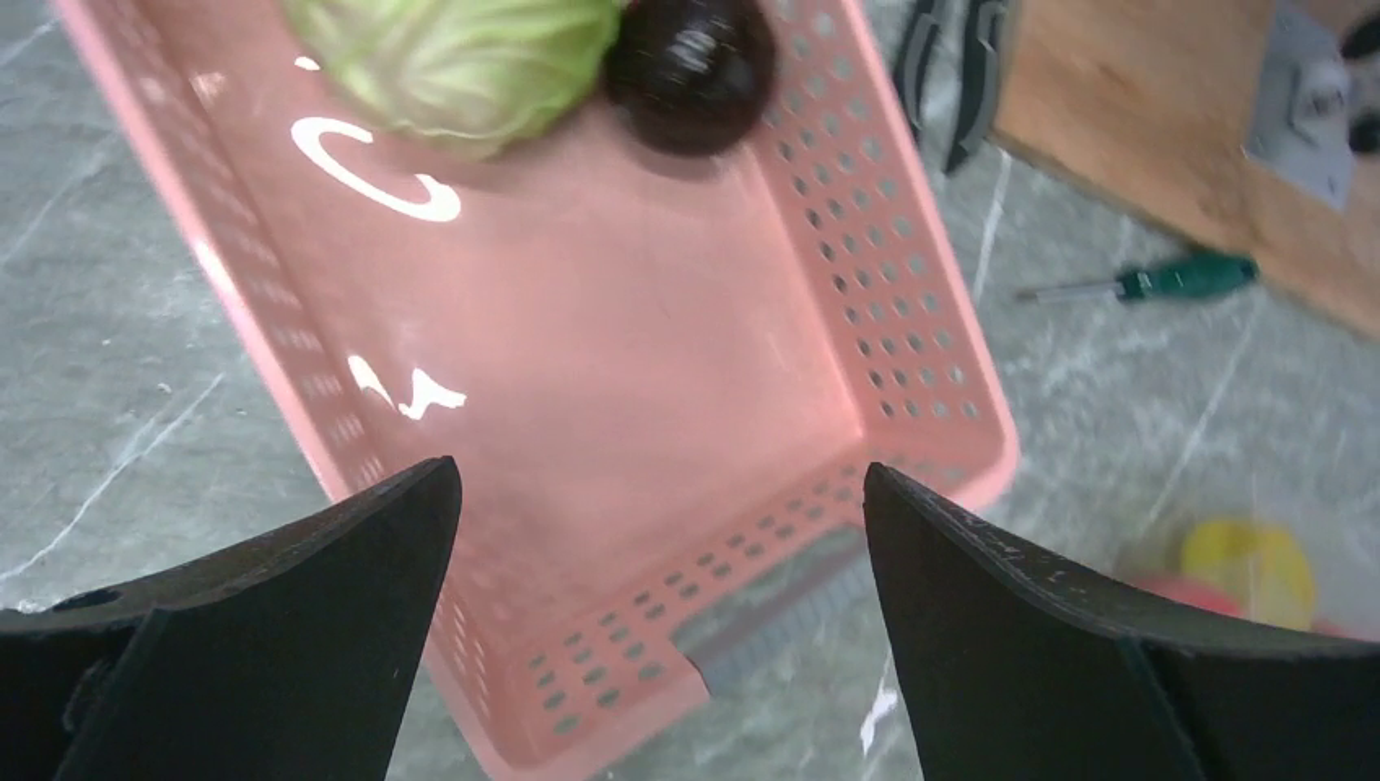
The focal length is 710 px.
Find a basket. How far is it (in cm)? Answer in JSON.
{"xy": [668, 334], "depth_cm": 29.3}
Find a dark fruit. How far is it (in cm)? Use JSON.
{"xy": [692, 56], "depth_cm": 23.6}
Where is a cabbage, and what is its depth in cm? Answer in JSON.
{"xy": [462, 72], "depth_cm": 19.7}
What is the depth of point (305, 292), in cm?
24.3
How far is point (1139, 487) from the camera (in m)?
0.398
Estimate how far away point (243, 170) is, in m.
0.237
